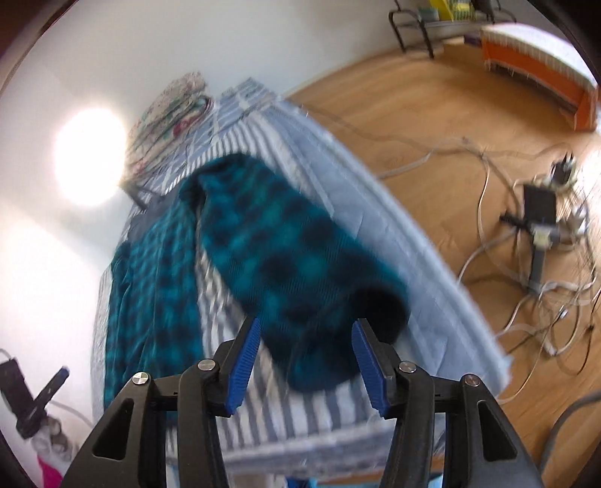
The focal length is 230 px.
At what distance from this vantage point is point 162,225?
48.9 centimetres

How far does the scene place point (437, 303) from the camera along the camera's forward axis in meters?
0.160

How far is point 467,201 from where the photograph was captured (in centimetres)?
47.8

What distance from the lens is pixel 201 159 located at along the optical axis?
623 millimetres

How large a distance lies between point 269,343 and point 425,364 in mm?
141

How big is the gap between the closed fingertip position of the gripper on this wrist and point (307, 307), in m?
0.073

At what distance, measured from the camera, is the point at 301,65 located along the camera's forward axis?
1330 millimetres

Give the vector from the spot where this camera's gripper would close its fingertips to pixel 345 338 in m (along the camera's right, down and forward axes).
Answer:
(0.034, 0.028, 0.047)

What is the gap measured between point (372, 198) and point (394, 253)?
7.6 cm

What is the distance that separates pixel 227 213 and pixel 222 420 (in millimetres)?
277

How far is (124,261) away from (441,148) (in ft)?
3.294

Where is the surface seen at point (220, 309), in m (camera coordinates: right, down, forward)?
(-0.098, 0.063, 0.266)

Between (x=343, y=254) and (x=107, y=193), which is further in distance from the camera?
(x=107, y=193)

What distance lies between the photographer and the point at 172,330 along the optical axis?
0.276 metres

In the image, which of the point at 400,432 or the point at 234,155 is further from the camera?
the point at 234,155

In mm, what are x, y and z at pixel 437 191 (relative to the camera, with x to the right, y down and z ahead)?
(369, -180, 533)

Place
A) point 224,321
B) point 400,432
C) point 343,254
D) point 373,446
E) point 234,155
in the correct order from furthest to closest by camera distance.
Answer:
point 234,155
point 224,321
point 343,254
point 373,446
point 400,432

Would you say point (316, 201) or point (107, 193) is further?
point (107, 193)

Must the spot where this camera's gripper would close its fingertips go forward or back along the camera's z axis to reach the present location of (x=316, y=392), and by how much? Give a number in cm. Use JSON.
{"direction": "forward", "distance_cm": 4.1}

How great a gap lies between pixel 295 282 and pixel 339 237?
0.195 feet

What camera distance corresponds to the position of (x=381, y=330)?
0.165 metres

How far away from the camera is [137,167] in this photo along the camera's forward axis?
3.303 ft

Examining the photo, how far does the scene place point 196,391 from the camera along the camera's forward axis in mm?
61

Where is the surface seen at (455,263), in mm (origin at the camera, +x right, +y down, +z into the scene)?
(344, 13, 436)

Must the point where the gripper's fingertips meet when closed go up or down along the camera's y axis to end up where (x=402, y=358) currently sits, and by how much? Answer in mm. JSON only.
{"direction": "down", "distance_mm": 39}

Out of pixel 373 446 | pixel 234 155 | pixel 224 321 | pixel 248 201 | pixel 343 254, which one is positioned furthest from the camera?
pixel 234 155

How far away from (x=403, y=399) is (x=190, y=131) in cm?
136.1
